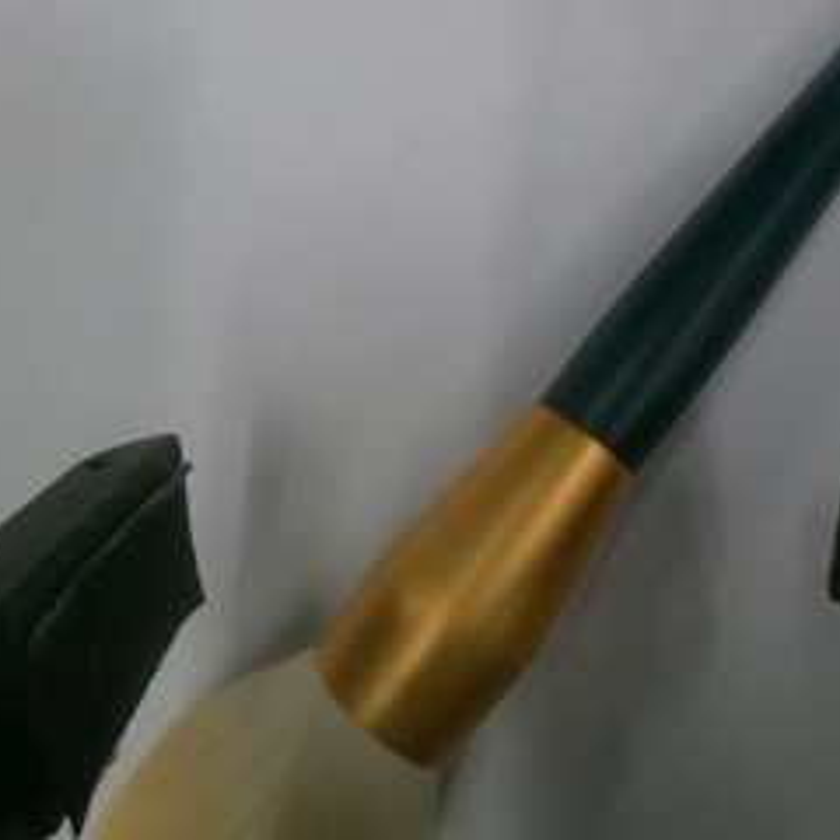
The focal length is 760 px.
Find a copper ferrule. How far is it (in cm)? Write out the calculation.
Position in the image: (435, 635)
Endpoints: (367, 726), (586, 434)
Size in pixels = sqrt((586 - 367)^2 + (726 - 434)^2) = 365 px
Physical size: about 4.6 cm
Distance from the camera = focal length * physical size / size in pixels = 760 * 4.6 / 365 = 9.6 cm
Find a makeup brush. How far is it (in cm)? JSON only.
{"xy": [306, 754], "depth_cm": 9.2}
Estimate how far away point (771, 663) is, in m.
0.119
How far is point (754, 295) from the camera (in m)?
0.108
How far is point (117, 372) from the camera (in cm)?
12.2
